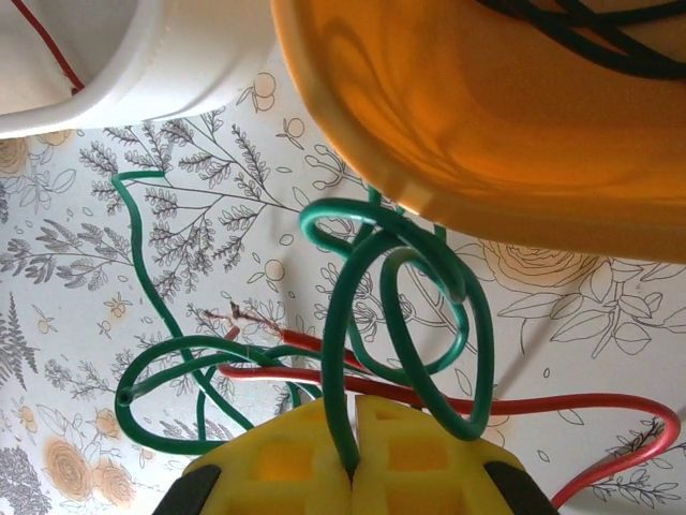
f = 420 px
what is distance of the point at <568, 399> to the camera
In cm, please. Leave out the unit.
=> 13.1
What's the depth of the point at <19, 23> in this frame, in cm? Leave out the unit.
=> 18.1
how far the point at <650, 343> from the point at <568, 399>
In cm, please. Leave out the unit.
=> 2.9
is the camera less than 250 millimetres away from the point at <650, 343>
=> yep
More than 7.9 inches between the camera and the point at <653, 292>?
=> nope
